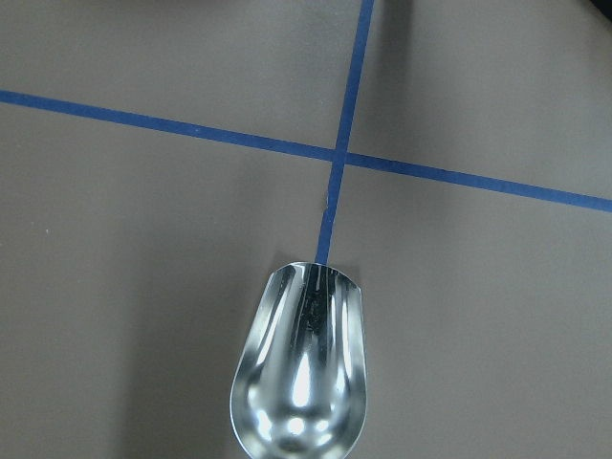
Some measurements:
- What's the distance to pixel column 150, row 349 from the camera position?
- 34.7 centimeters
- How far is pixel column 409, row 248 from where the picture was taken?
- 35.6 centimeters
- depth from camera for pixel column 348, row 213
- 35.7 centimeters
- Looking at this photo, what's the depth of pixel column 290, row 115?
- 36.0 centimeters
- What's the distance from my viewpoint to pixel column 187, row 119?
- 35.8 centimeters
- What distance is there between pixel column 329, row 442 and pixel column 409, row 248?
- 15.7 centimeters
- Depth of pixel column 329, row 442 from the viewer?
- 31.3 centimeters
